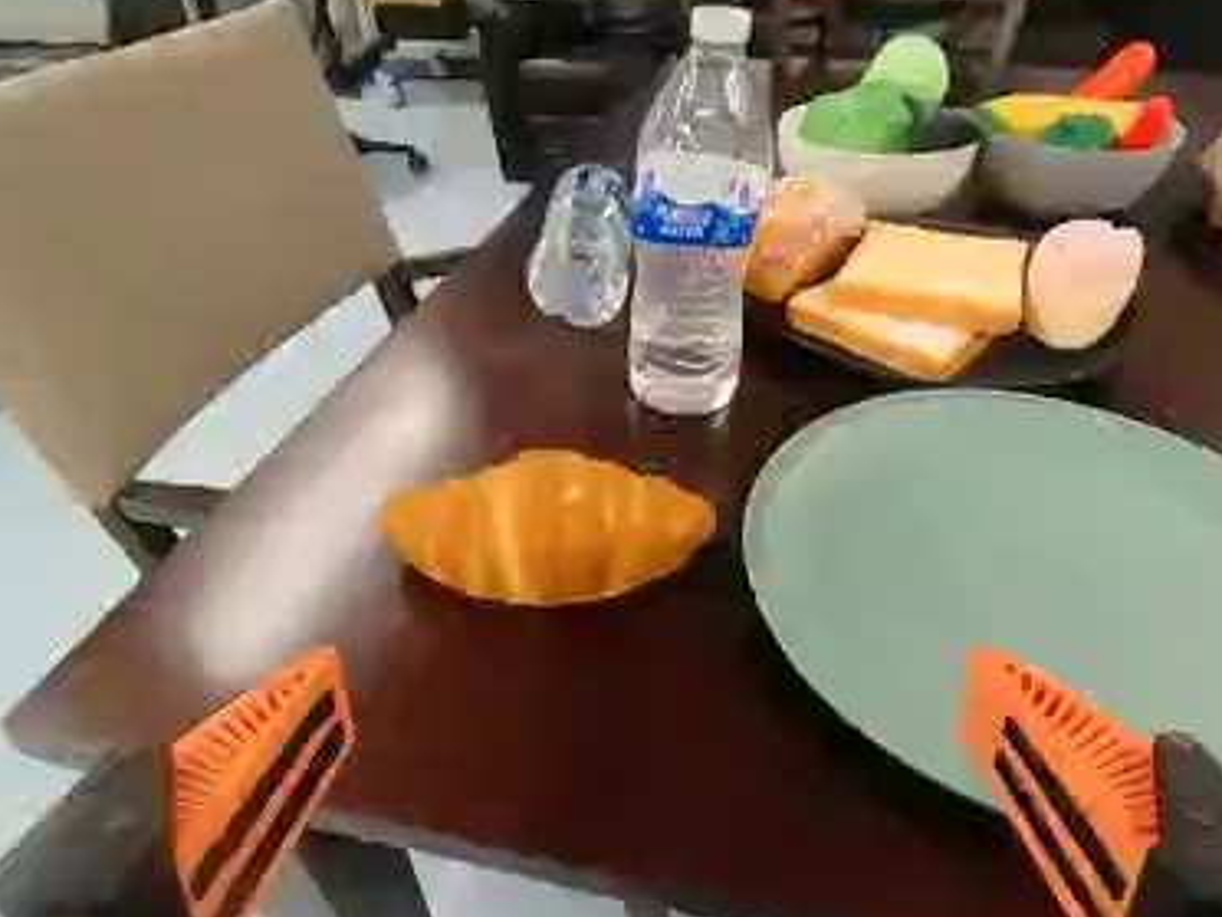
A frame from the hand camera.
1. With fingers that open to 4 cm, is the croissant narrow enough for the gripper to close around it? (Y/N)
N.
2. In this photo, with respect to the croissant, does the green plate at column 927, row 527 appear left or right?
right
